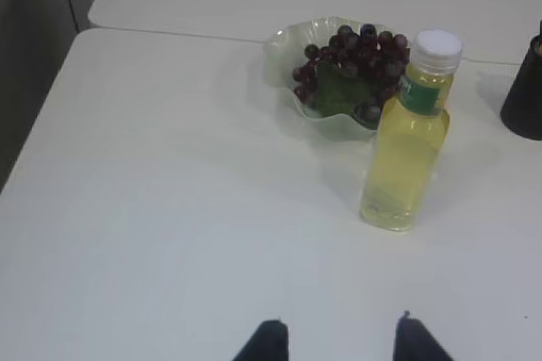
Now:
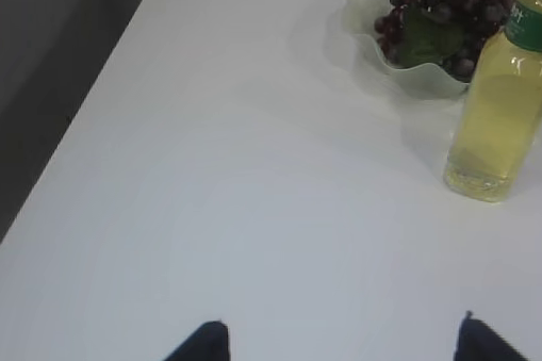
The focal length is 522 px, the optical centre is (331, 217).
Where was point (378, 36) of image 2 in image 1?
[296, 85]
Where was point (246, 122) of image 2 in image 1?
[179, 168]
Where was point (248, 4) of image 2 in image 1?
[174, 53]
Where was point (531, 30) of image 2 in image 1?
[419, 98]
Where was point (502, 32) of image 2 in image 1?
[396, 98]
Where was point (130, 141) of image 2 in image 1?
[68, 190]
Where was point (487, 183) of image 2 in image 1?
[395, 216]
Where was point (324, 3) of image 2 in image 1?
[245, 52]
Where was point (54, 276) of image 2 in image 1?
[5, 325]
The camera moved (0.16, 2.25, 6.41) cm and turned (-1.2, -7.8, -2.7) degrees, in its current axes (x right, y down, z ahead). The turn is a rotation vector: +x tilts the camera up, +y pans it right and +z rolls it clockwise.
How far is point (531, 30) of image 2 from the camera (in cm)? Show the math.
Match in image 1: (419, 98)
Lens distortion: small
With the camera's turn undone = (419, 98) rotated by (1.2, 7.8, 2.7) degrees = (501, 88)
Shift in y = 88 - 30 = 58 px
Pixels from centre = 88 - 217 = -129 px
Depth = (focal length * move down - pixels from centre * move ahead) / shift = (522 * 2.25 - (-129) * 6.41) / 58 = (1174.5 - (-826.89)) / 58 = 2001.39 / 58 = 34.5 cm
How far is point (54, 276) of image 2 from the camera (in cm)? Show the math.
Match in image 1: (5, 325)
Lens distortion: small
With the camera's turn undone = (5, 325) rotated by (1.2, 7.8, 2.7) degrees = (94, 294)
Shift in x = 94 - 54 = 40 px
Pixels from centre = 94 - 331 = -237 px
Depth = (focal length * move right - pixels from centre * move ahead) / shift = (522 * 0.16 - (-237) * 6.41) / 40 = (83.52 - (-1519.17)) / 40 = 1602.69 / 40 = 40.1 cm
